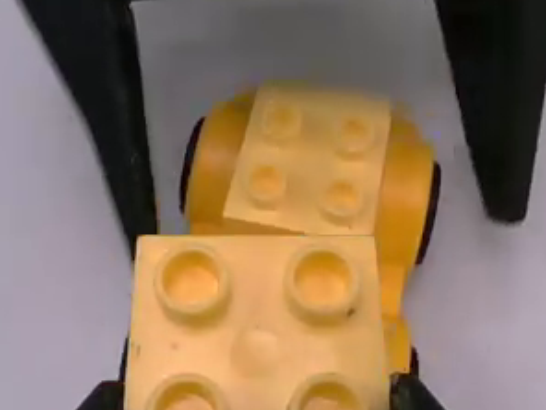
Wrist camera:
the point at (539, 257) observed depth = 195 mm
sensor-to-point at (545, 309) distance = 188 mm
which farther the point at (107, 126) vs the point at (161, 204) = the point at (161, 204)
